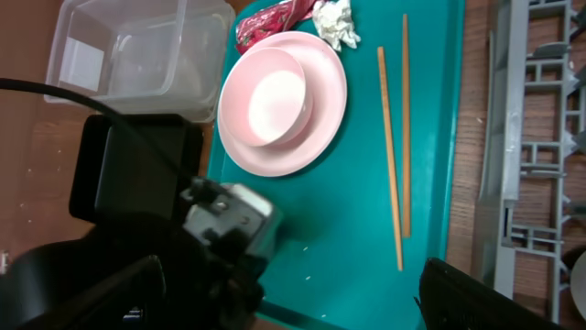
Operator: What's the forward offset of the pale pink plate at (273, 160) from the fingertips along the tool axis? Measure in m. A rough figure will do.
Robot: Roughly 0.27 m ahead of the tips.
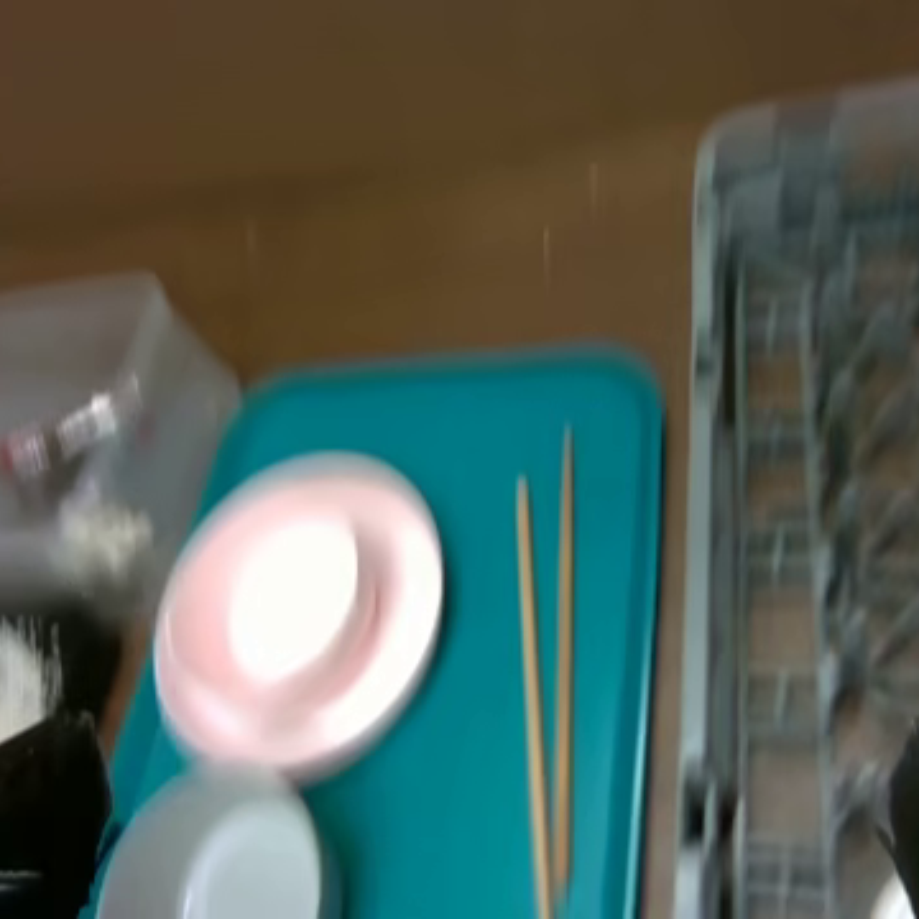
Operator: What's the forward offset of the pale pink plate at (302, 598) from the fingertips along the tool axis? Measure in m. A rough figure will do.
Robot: Roughly 0.33 m ahead of the tips.
